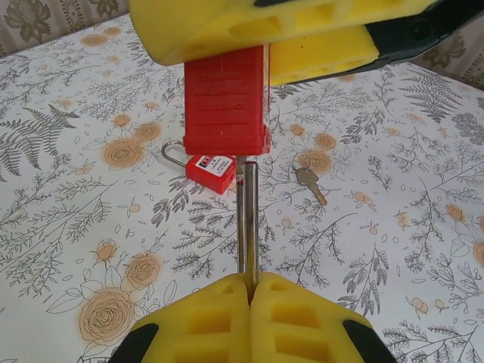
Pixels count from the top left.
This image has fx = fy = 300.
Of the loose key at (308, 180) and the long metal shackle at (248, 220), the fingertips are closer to the long metal shackle.
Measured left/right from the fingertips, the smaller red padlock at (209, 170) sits 3.8 centimetres to the left.
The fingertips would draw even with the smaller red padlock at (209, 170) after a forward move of 20.4 centimetres.
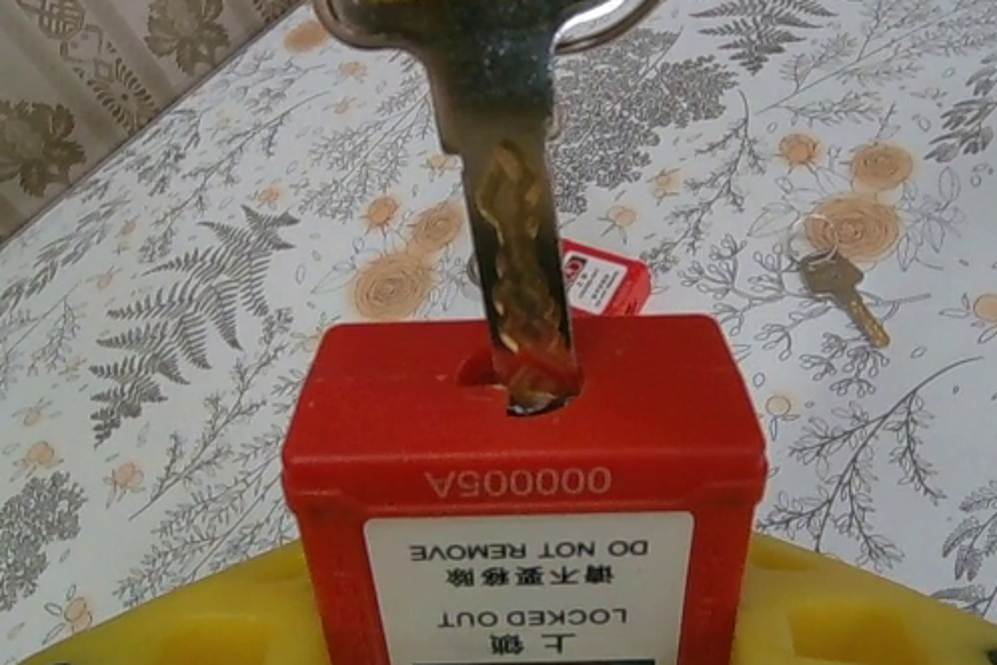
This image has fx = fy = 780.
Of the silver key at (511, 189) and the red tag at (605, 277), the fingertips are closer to the silver key.
